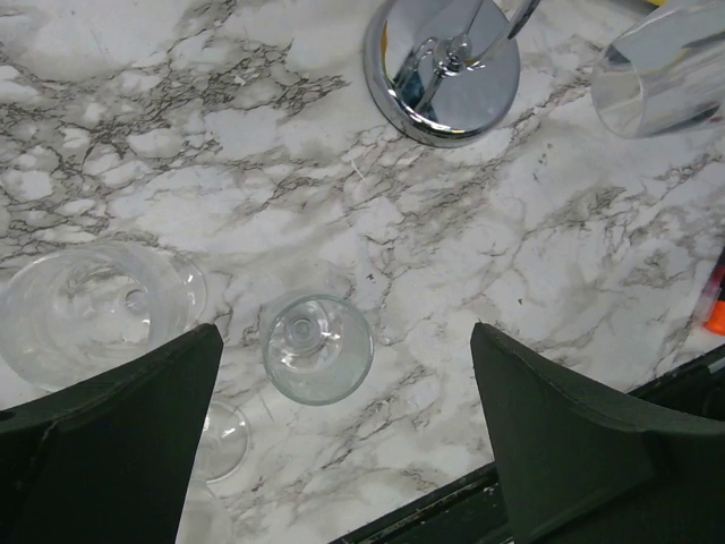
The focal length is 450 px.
Query: Between pixel (151, 203) and pixel (376, 512), which is further from where the shot was taken?
Result: pixel (376, 512)
Query: Between pixel (639, 170) and pixel (286, 320), which is further from where the shot was taken?
Result: pixel (639, 170)
Query: Between pixel (546, 51) and pixel (82, 96), which is further from where the shot was taken?
Result: pixel (546, 51)
Query: How far back from the lens is pixel (290, 414)? [centimeters] Number only.
Result: 37.7
Query: What is the true 3D distance from pixel (151, 203) to pixel (639, 170)? [centimeters] Number only.
Result: 47.8
